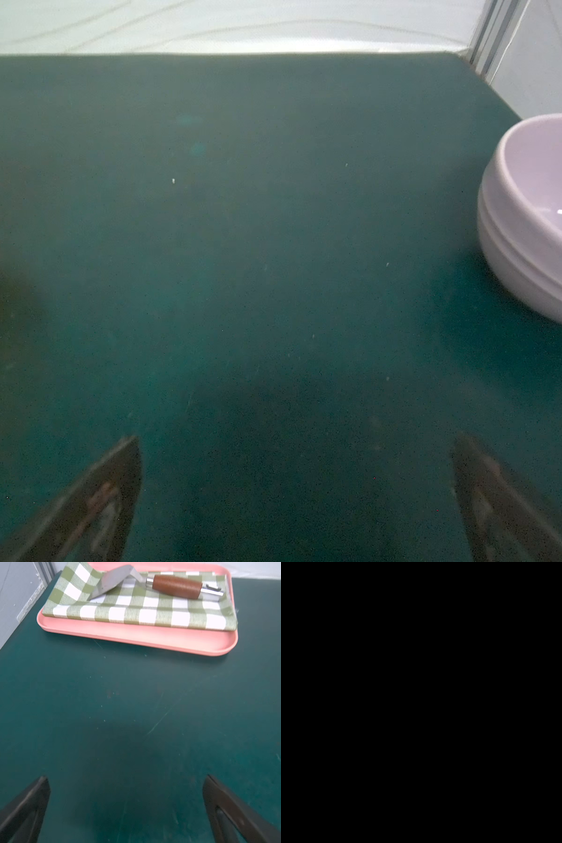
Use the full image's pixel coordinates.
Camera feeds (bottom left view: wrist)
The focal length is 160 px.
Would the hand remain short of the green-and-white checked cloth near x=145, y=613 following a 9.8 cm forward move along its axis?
Yep
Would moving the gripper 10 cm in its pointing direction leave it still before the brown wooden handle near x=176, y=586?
Yep
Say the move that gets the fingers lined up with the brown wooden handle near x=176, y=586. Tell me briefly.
Shift 8.1 cm to the right and 12.5 cm up.
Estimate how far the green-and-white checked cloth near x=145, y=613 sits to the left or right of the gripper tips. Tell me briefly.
About 2.8 cm to the right, I think.
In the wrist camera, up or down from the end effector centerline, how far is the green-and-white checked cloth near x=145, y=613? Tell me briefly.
Moving 8.9 cm up aligns it.
